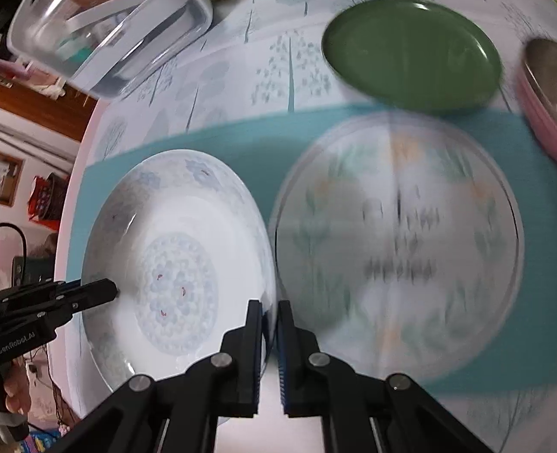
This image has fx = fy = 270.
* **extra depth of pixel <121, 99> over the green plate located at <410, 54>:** 7.7 in
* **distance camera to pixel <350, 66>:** 8.0 in
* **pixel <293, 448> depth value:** 6.3 in
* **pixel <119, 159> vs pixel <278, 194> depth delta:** 4.6 in
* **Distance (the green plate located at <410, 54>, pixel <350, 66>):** 2.5 in
